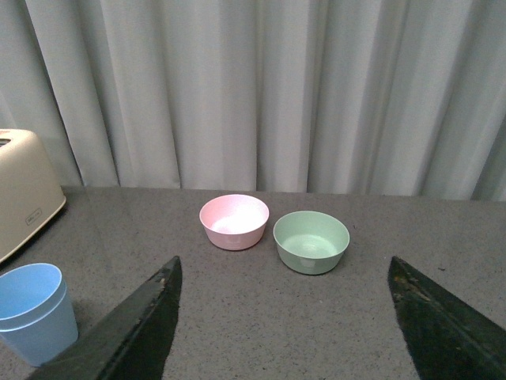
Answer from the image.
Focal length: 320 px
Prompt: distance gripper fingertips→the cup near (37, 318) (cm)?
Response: 33.2 centimetres

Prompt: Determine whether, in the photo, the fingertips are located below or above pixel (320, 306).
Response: above

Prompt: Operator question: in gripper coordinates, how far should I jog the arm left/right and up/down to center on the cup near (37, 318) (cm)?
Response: left 22.8 centimetres; down 19.9 centimetres

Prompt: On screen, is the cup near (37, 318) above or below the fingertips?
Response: below

